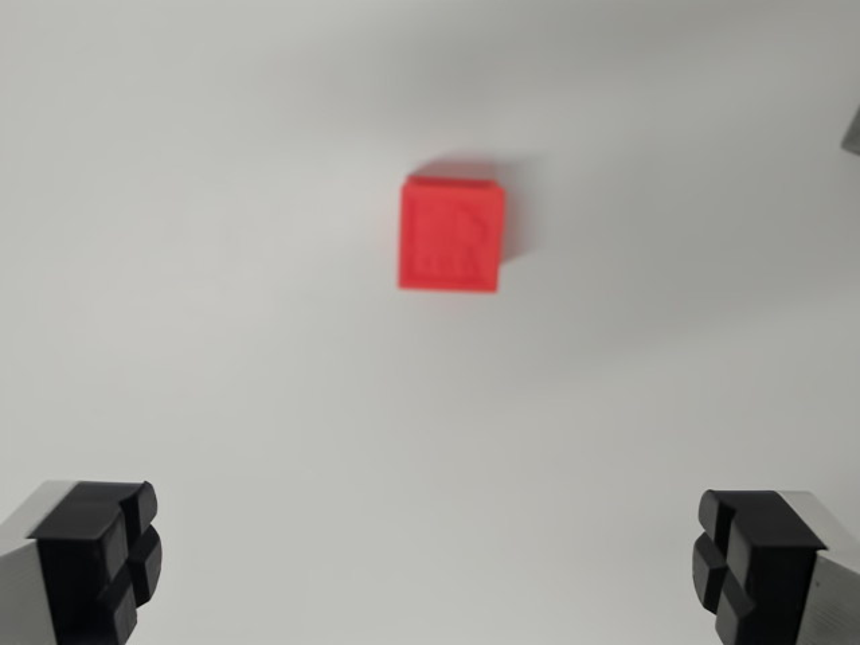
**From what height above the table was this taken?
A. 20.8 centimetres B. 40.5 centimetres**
B

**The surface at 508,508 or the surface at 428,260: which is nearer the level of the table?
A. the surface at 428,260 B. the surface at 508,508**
B

